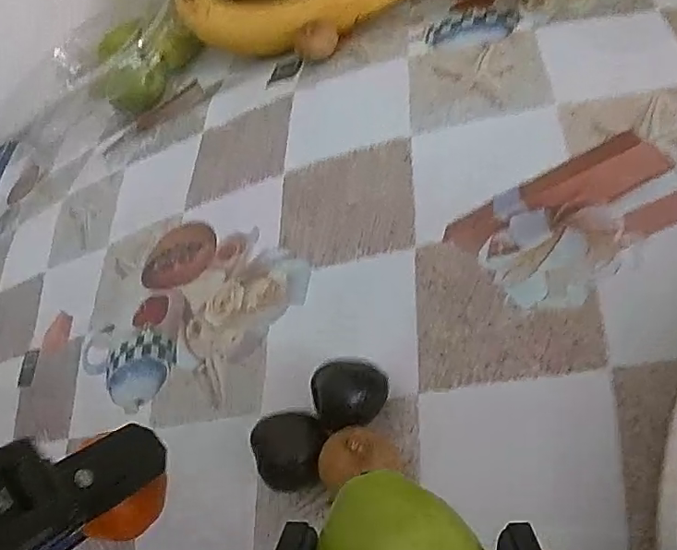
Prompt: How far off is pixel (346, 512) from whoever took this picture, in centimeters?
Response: Approximately 10.6 cm.

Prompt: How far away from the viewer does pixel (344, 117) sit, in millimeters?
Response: The camera is 283 mm from pixel (344, 117).

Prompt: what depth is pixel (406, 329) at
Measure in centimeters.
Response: I'd say 20.7 cm.

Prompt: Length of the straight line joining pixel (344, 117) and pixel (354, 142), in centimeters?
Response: Looks like 2.1 cm.

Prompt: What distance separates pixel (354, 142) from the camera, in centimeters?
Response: 27.0 cm.

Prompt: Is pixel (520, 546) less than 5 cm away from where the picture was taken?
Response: No

